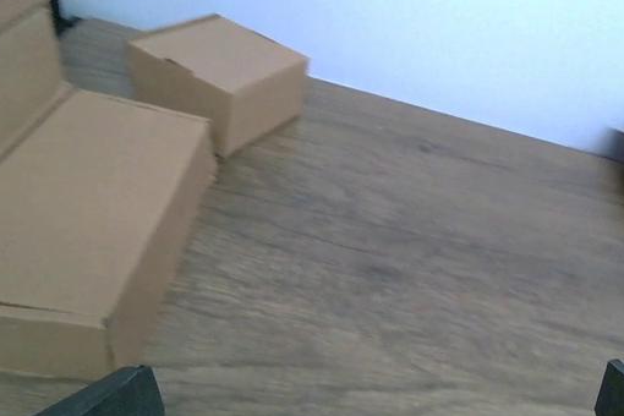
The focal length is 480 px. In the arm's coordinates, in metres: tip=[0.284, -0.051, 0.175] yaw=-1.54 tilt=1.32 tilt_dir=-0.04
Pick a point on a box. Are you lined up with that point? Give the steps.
Box: pixel (209, 67)
Going straight down, the gripper lands: below the picture
Offset right in the picture ≈ -0.111 m
Offset up in the picture ≈ 0.318 m
Picture right, in the arm's axes = (cos(yaw), sin(yaw)) = (cos(-1.54), sin(-1.54)) = (0.031, -1.000)
Picture up, in the arm's axes = (-sin(yaw), cos(yaw)) = (1.000, 0.031)
Move = offset right · picture right + offset up · picture up = -0.111 · (0.031, -1.000) + 0.318 · (1.000, 0.031) = (0.315, 0.121) m
Target = tip + move = (0.284, -0.051) + (0.315, 0.121) = (0.599, 0.070) m
Length of the move = √(0.315² + 0.121²) = 0.337 m
Lined up (within 0.02 m)? 0.337 ≥ 0.02, so no
